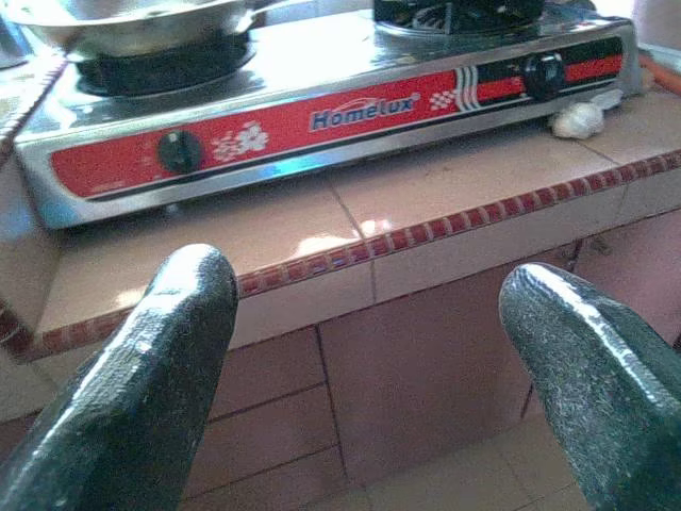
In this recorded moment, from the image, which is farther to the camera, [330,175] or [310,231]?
[330,175]

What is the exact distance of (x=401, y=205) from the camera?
41.3cm

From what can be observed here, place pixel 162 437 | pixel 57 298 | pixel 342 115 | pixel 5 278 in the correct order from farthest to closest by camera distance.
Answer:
pixel 342 115 > pixel 57 298 > pixel 5 278 > pixel 162 437

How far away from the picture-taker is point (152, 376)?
0.061 meters

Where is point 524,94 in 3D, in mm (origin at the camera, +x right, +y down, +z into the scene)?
(191, -171, 465)

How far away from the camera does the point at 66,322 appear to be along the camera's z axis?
338 mm

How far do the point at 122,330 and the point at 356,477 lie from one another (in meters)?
0.843

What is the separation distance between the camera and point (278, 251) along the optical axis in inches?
14.83

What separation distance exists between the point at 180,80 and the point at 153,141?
8.8cm

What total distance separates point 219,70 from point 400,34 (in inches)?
9.08

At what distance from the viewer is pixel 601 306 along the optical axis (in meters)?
0.076

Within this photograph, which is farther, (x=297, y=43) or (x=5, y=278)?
(x=297, y=43)

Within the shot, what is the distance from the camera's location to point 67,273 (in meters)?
0.381

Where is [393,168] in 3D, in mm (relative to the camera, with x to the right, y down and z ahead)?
(50, -91, 463)

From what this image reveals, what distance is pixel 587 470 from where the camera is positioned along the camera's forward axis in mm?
72

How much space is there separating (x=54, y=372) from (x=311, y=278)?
21.4 centimetres

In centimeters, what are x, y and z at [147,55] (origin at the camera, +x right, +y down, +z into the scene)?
(-19.5, -19.4, 42.2)

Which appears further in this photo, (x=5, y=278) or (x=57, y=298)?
(x=57, y=298)

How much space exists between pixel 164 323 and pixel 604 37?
0.579m

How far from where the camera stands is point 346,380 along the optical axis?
590 millimetres

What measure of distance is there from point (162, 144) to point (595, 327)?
1.273ft

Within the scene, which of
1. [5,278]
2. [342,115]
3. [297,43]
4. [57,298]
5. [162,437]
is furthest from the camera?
[297,43]

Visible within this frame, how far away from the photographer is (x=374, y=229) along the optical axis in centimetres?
39.0
